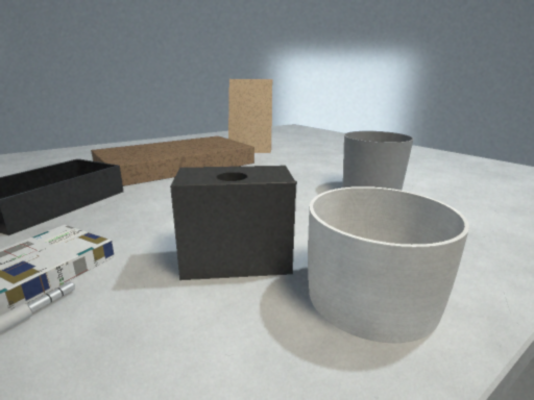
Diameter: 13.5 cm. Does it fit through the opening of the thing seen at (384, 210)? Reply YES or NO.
NO.
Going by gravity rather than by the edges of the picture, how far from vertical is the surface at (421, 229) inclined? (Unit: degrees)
2°.
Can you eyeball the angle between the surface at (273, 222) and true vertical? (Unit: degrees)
0°.
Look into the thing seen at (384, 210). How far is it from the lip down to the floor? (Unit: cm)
6.2 cm.
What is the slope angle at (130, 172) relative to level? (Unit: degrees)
90°.
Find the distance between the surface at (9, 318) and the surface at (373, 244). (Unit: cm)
21.2 cm.
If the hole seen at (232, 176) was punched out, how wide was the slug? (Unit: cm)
2.3 cm.
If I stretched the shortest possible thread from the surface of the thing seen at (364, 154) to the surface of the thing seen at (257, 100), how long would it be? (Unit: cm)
22.2 cm.
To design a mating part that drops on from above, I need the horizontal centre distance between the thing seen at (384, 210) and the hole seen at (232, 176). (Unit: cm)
10.5 cm.
